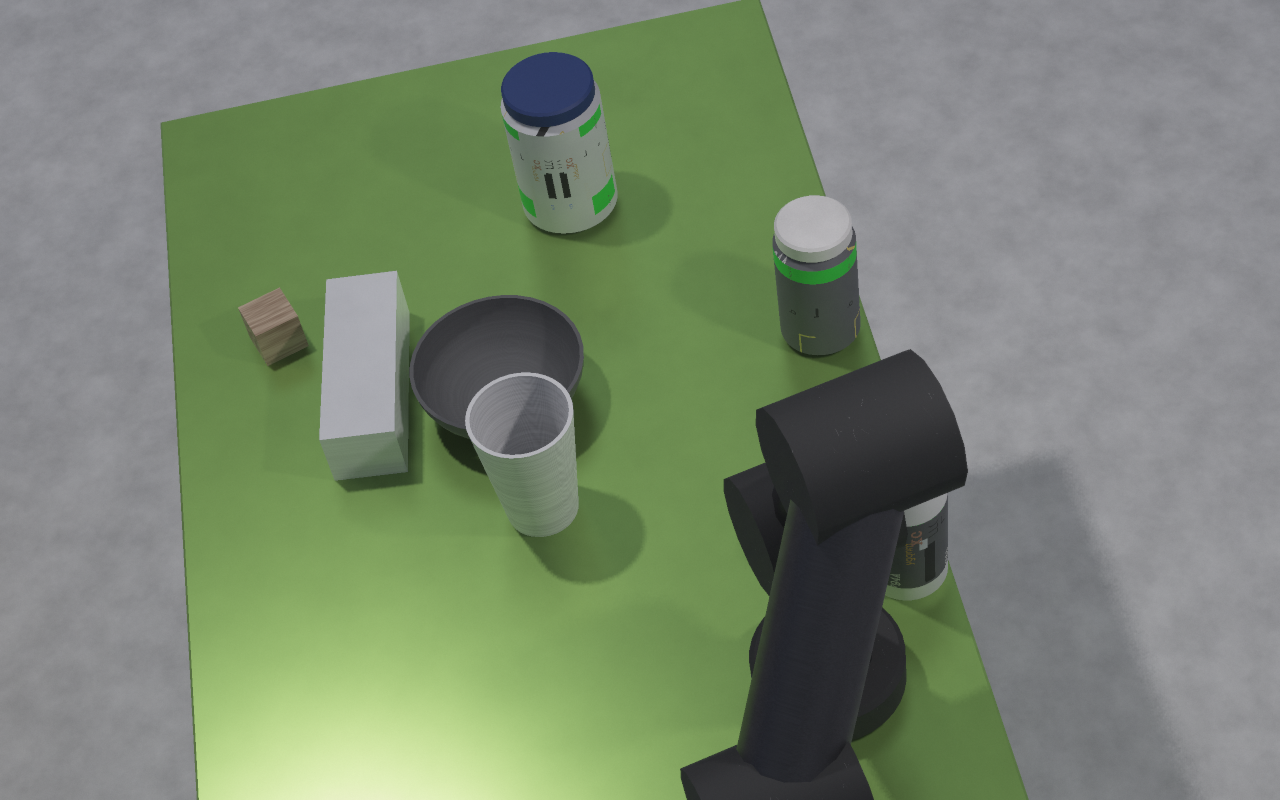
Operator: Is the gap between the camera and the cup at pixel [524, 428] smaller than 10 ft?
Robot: yes
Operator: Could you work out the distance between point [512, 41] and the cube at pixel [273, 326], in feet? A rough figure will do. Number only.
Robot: 5
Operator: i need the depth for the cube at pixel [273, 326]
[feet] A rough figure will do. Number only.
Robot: 5
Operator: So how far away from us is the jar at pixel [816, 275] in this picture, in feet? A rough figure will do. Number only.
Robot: 5
